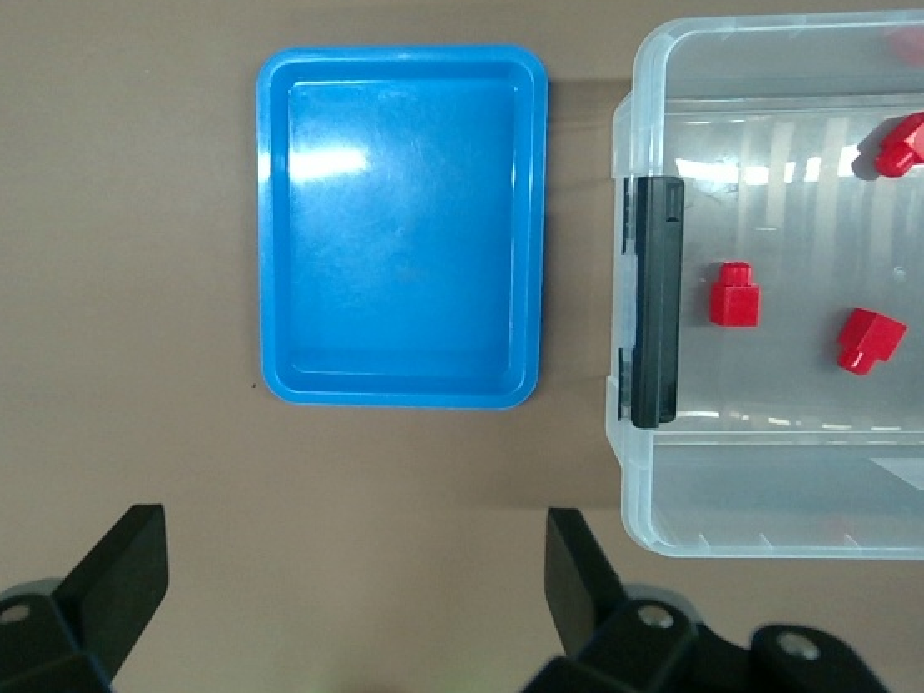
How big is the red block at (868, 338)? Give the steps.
Physical size ≈ 5.8 cm
Opposite edges: (852, 372), (881, 314)
Apparent size = √((881 − 852)² + (372 − 314)²) = 65 px
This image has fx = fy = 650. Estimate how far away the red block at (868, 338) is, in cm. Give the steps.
Depth = focal length × physical size ÷ apparent size = 650 × 5.8 ÷ 65 = 58.0 cm
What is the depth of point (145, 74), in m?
0.623
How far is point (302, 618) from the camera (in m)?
0.692
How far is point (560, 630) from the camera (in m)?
0.135
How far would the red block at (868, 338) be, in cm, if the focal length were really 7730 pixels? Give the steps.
Depth = focal length × physical size ÷ apparent size = 7730 × 5.8 ÷ 65 = 689.8 cm
